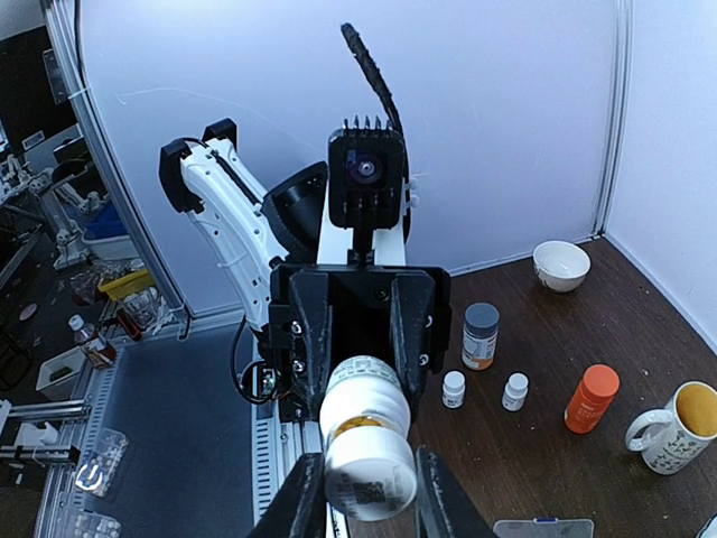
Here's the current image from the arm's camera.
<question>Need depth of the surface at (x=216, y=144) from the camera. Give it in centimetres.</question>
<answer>From the lens, the surface at (x=216, y=144) is about 39.0 centimetres away.</answer>
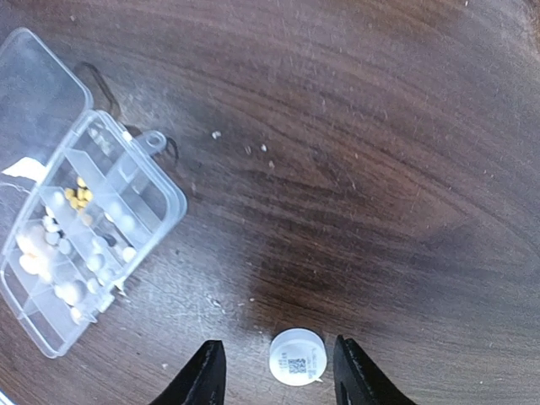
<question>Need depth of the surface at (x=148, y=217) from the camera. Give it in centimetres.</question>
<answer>From the lens, the surface at (x=148, y=217) is about 12.2 centimetres away.</answer>
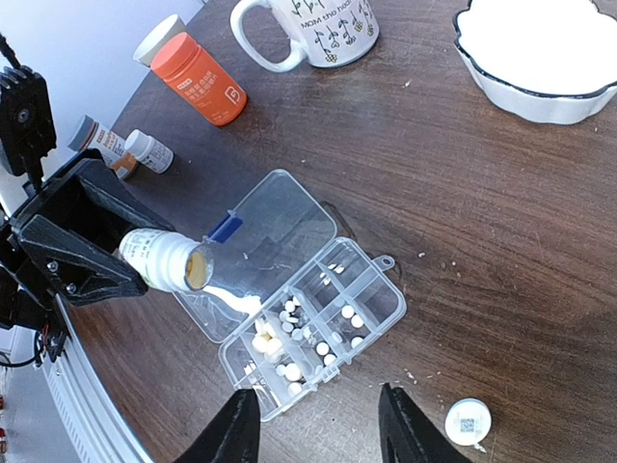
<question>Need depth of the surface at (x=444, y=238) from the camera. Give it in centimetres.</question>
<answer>From the lens, the surface at (x=444, y=238) is about 19.6 centimetres away.</answer>
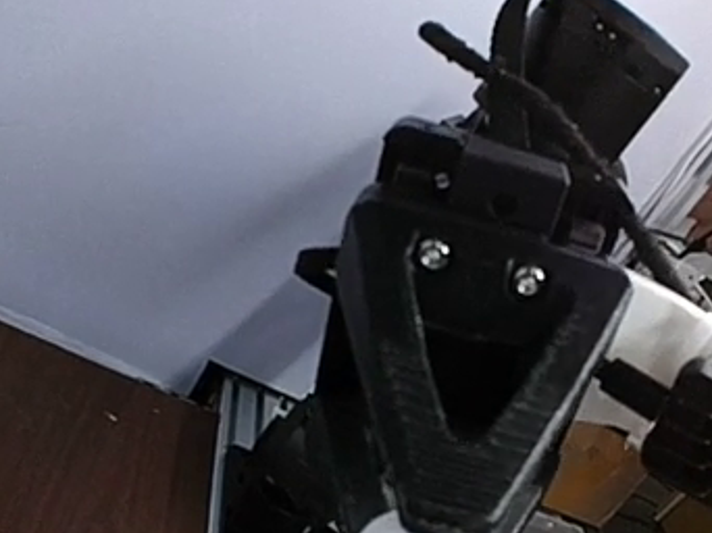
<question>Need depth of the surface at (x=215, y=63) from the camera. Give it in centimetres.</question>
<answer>From the lens, the surface at (x=215, y=63) is about 60.7 centimetres away.</answer>
